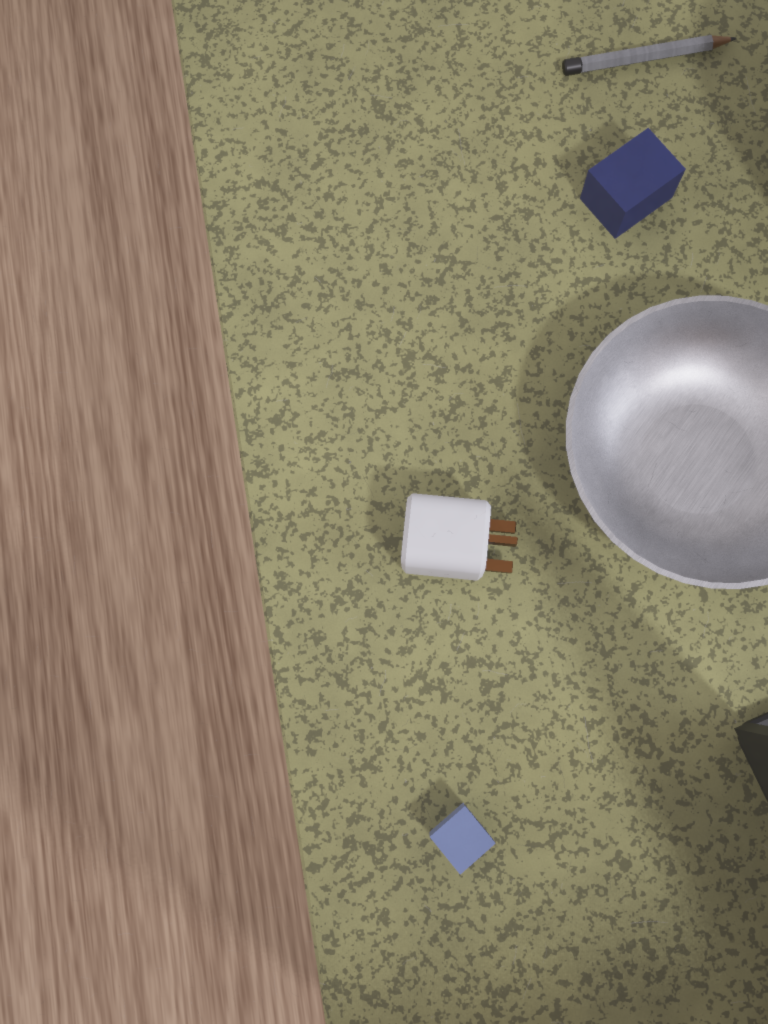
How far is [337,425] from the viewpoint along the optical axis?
574mm

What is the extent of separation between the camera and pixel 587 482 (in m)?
0.535

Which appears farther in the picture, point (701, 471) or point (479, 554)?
point (701, 471)

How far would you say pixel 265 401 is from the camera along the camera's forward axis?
579mm

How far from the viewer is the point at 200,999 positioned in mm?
1313

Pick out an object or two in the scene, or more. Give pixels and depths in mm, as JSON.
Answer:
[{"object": "bowl", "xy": [679, 440], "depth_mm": 561}, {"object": "charger", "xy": [452, 537], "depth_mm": 516}]

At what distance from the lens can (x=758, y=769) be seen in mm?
507

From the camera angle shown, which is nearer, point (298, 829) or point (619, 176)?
point (298, 829)

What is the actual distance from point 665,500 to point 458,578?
12.3 centimetres

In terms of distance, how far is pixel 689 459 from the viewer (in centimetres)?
55.8

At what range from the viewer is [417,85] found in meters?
0.617

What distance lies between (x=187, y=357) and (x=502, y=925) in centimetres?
113.5

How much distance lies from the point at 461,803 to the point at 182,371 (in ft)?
3.564

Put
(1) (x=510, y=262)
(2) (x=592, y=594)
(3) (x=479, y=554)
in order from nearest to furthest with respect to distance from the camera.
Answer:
1. (3) (x=479, y=554)
2. (2) (x=592, y=594)
3. (1) (x=510, y=262)

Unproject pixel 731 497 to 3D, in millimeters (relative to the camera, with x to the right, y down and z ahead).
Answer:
(192, -8, 553)

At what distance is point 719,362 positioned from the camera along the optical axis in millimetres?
560

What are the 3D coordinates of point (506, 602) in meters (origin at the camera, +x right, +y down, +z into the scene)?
(0.067, 0.050, 0.550)

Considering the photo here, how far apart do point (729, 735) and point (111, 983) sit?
3.551ft
